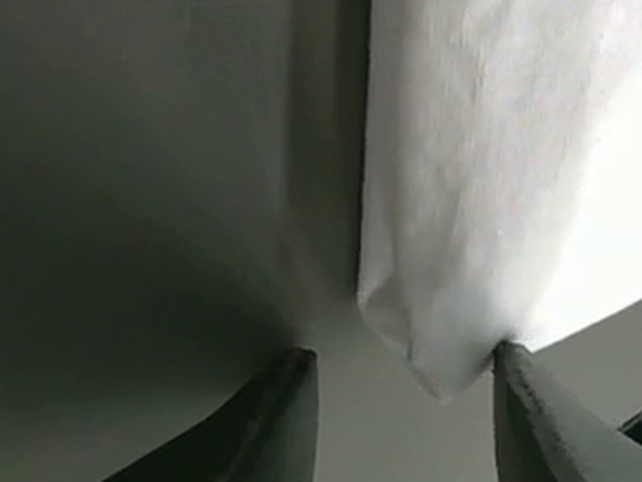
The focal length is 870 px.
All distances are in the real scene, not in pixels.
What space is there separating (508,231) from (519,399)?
28 millimetres

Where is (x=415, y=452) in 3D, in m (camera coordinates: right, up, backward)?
(0.021, -0.047, -0.190)

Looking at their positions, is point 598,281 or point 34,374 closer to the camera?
point 34,374

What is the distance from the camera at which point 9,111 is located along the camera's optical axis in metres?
0.103

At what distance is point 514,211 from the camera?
130 millimetres

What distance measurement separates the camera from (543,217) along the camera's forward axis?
0.444ft

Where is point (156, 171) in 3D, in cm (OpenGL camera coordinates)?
(-2.2, 0.9, -11.8)

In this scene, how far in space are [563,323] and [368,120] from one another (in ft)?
0.189

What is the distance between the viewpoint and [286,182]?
132mm

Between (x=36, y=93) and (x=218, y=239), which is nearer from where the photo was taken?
(x=36, y=93)

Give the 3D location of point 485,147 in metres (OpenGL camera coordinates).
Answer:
(0.023, 0.013, -0.121)

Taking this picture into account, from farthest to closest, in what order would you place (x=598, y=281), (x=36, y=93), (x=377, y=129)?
(x=598, y=281)
(x=377, y=129)
(x=36, y=93)

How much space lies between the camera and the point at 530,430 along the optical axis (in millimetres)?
101

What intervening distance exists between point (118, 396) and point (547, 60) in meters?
0.080

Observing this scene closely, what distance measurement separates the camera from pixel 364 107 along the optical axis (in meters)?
0.133

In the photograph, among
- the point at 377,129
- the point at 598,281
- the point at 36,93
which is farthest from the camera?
the point at 598,281

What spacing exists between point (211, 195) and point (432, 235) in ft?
0.106

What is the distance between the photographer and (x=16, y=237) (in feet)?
0.362

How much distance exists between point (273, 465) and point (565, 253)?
6.7 cm

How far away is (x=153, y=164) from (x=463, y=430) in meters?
0.112

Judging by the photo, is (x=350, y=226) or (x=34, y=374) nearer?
(x=34, y=374)

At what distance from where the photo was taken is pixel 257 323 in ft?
0.468

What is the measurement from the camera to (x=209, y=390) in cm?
14.3
